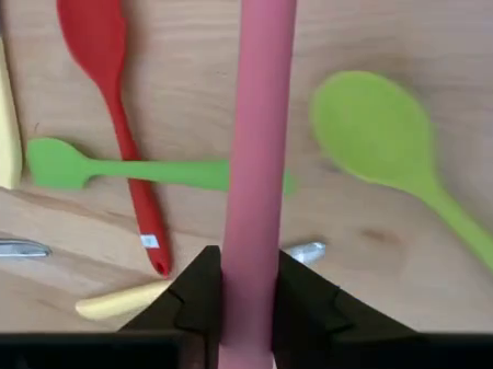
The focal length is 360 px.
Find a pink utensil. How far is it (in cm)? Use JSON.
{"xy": [256, 142], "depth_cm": 8.4}
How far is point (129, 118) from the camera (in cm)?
23.0
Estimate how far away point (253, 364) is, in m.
0.08
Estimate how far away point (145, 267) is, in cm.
27.7
